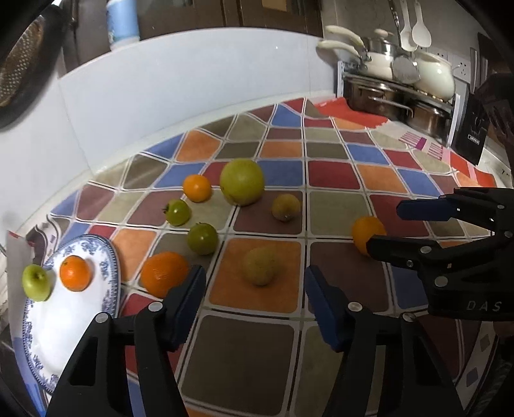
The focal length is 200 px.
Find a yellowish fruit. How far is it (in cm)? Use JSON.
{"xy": [286, 206], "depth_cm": 18.2}
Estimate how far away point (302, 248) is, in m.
0.170
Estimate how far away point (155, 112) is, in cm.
28.7
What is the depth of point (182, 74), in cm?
27.5
